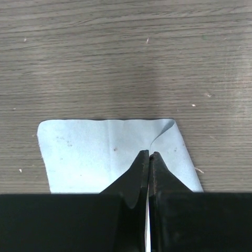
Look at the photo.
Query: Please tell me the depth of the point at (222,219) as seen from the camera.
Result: 0.030 m
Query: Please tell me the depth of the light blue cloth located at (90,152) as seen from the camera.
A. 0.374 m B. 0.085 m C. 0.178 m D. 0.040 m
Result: C
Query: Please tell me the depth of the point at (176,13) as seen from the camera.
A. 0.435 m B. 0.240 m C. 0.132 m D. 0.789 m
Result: C
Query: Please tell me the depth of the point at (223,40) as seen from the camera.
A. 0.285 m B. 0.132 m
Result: B
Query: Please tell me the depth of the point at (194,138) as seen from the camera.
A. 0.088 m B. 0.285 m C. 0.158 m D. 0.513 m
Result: C
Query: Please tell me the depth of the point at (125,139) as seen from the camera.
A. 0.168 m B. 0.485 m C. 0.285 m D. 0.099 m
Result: A
